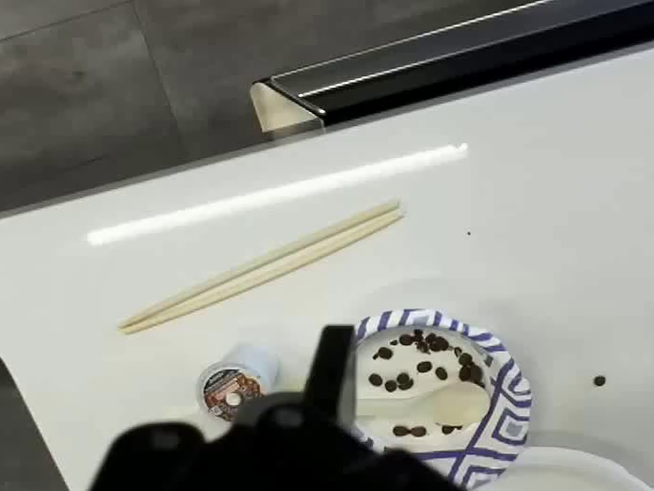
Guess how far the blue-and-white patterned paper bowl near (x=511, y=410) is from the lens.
0.442 m

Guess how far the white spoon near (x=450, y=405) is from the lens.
0.470 m

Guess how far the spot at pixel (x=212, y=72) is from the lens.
1.351 m

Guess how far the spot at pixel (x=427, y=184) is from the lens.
0.439 m

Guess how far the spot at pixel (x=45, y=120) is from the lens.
1.437 m

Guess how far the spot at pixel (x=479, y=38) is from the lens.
0.451 m

